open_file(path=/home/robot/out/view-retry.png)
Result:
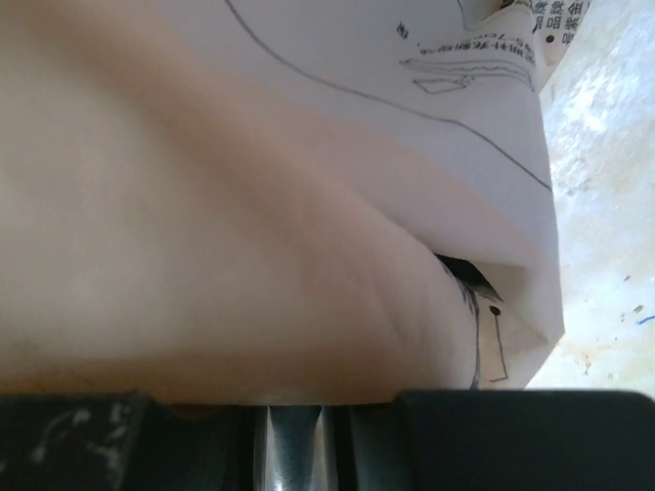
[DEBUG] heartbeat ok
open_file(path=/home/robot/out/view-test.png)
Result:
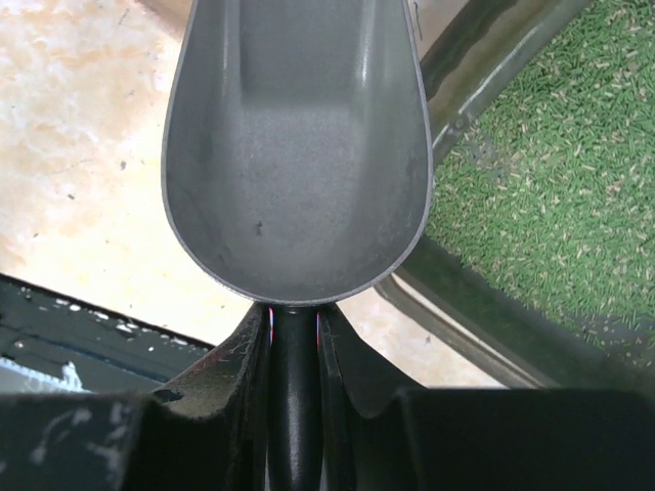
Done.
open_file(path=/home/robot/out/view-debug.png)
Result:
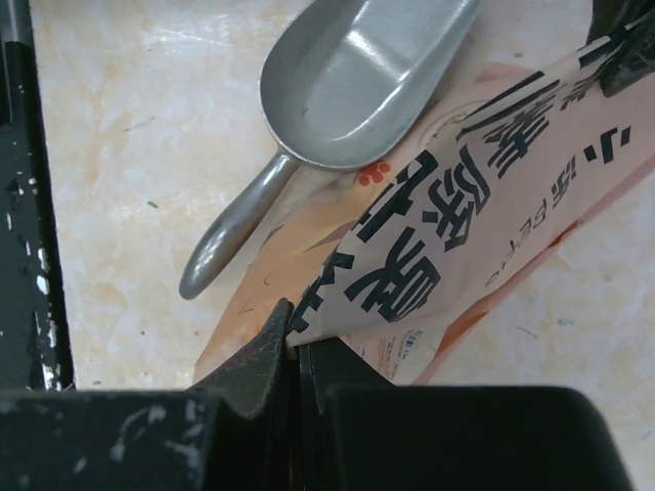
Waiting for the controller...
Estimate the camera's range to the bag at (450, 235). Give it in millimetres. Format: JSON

{"value_mm": 114}

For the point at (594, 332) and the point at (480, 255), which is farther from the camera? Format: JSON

{"value": "point at (594, 332)"}

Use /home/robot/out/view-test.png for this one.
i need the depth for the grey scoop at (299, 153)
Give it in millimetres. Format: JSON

{"value_mm": 149}

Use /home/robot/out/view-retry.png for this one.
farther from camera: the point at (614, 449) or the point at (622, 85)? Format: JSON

{"value": "point at (622, 85)"}

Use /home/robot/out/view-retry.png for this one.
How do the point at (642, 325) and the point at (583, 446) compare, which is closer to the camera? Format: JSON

{"value": "point at (583, 446)"}

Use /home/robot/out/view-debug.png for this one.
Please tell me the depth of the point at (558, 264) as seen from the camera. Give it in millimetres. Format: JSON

{"value_mm": 272}

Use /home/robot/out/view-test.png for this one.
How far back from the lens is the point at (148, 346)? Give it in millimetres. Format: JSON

{"value_mm": 471}

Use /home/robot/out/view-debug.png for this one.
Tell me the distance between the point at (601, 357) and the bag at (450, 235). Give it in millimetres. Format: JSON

{"value_mm": 226}

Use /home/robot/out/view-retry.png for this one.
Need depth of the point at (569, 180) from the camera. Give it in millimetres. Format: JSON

{"value_mm": 144}

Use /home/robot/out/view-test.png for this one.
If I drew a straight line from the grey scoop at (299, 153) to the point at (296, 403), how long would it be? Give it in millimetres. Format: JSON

{"value_mm": 80}

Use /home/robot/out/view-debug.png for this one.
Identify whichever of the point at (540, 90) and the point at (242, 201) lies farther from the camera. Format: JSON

{"value": "point at (242, 201)"}

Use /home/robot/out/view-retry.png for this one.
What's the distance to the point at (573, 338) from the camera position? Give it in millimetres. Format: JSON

{"value_mm": 182}

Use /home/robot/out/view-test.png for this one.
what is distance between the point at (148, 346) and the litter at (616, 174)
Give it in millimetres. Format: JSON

{"value_mm": 455}

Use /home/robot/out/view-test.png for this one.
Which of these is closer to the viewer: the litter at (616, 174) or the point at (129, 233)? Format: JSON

{"value": "litter at (616, 174)"}

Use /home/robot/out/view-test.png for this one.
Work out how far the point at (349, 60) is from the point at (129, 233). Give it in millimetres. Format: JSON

{"value_mm": 340}

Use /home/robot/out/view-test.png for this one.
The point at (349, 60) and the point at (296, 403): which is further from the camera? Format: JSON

{"value": "point at (349, 60)"}

